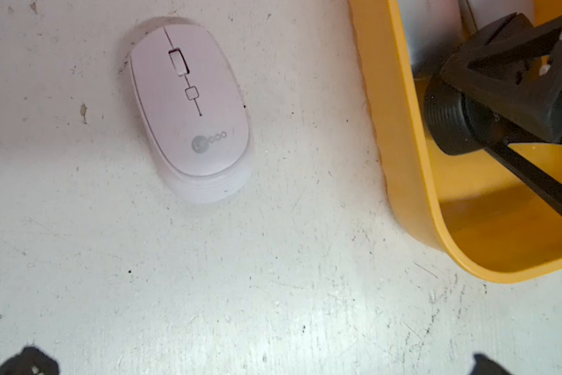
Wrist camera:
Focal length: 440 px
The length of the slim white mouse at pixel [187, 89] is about 0.10 m.
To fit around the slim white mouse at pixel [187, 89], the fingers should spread 0.06 m.
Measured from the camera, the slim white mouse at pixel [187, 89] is 0.25 m away.
